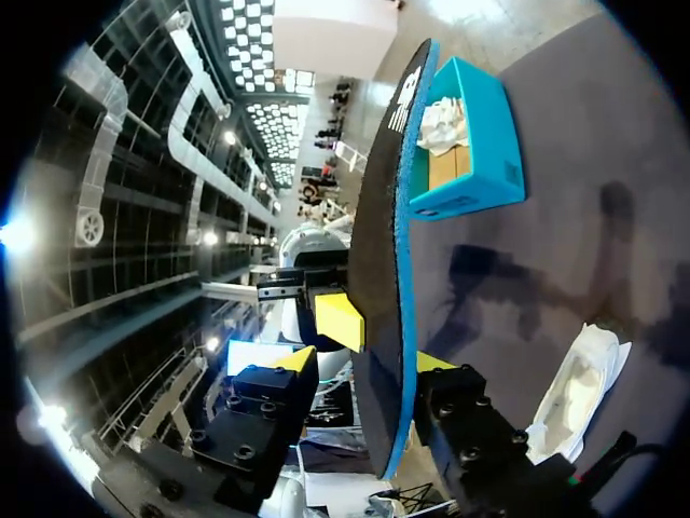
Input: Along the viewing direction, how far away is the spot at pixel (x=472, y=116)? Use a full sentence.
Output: The z-distance from the camera to the spot at pixel (x=472, y=116) is 283 mm.
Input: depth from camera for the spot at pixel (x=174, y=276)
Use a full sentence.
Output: The picture puts the spot at pixel (x=174, y=276) at a depth of 4374 mm.
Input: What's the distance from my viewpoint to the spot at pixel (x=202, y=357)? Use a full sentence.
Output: From the viewpoint of this photo, the spot at pixel (x=202, y=357) is 5007 mm away.
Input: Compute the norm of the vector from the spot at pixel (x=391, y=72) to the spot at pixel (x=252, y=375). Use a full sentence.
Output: The real-world distance between the spot at pixel (x=391, y=72) and the spot at pixel (x=252, y=375) is approximately 4834 mm.
